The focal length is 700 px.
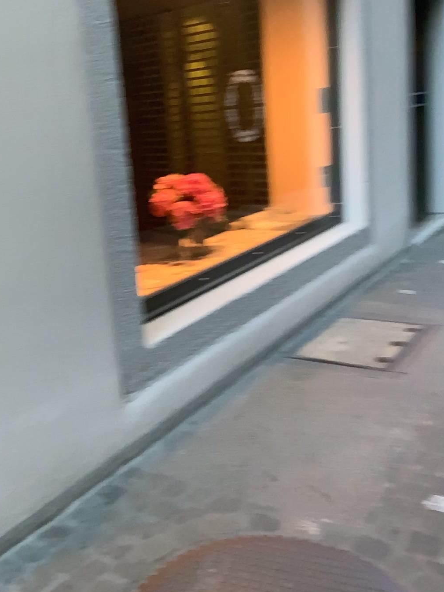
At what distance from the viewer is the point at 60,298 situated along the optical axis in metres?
2.13

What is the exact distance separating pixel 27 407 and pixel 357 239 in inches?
110

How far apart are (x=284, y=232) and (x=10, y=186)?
215 cm

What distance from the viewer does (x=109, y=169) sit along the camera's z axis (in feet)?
7.49

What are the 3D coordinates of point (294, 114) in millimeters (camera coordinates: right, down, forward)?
(460, -1154, 4428)

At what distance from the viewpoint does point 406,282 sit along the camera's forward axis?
4.50m

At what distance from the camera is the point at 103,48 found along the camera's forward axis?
7.19ft

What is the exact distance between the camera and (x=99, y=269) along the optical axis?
90.3 inches

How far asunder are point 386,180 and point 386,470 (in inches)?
113

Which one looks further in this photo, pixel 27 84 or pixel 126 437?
pixel 126 437

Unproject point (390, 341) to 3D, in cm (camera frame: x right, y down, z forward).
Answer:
(81, 22, 345)

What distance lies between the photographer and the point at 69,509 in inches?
85.9

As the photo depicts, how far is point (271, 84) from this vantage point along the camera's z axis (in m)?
4.42

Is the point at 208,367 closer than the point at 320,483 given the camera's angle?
No

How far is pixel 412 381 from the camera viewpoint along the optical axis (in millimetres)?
2995

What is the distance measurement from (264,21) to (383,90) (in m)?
0.89

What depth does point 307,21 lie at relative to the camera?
4280 mm

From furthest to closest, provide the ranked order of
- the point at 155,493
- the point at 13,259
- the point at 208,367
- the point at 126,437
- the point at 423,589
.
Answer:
the point at 208,367 > the point at 126,437 > the point at 155,493 > the point at 13,259 > the point at 423,589

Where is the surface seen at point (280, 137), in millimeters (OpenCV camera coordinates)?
(383, -1025, 4509)

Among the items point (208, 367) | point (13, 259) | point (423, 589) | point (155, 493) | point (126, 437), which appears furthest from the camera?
point (208, 367)

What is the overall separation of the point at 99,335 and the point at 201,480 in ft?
1.90

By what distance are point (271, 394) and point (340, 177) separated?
1934mm

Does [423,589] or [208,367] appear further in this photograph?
[208,367]
